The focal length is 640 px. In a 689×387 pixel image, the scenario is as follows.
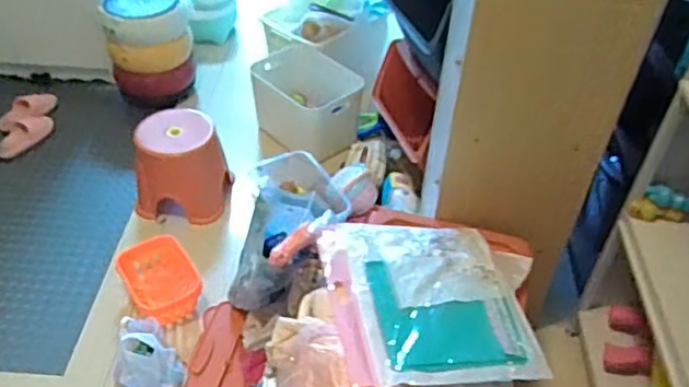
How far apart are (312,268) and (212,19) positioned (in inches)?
71.75

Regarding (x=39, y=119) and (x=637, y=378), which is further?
(x=39, y=119)

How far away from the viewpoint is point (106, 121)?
98.55 inches

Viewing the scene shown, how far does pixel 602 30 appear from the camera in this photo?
1.108 metres

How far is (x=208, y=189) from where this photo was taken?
2025mm

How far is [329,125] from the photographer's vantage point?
7.375 ft

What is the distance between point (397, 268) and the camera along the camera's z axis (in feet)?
4.029

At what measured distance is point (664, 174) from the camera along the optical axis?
4.356 ft

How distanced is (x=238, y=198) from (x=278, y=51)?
61.1 centimetres

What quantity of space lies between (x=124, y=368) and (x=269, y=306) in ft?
1.232

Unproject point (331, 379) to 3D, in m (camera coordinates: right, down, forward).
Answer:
(-0.020, 0.299, 1.013)

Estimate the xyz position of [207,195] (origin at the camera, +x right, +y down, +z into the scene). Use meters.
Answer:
(-0.437, 0.006, 2.024)

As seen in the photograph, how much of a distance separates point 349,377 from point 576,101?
0.665m

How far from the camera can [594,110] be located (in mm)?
1237

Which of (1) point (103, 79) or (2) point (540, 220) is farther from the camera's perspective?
(1) point (103, 79)

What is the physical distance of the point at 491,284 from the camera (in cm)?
119.5

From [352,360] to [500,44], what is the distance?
1.997ft

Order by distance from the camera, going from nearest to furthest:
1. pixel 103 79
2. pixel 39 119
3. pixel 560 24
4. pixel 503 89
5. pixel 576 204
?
pixel 560 24, pixel 503 89, pixel 576 204, pixel 39 119, pixel 103 79

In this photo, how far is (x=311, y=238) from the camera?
1274 millimetres

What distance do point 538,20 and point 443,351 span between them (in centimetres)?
58.2

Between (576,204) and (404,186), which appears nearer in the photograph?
(576,204)

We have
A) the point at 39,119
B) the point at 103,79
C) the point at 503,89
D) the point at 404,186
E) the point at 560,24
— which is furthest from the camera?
the point at 103,79

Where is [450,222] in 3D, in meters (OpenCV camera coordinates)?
(0.237, 0.067, 1.460)
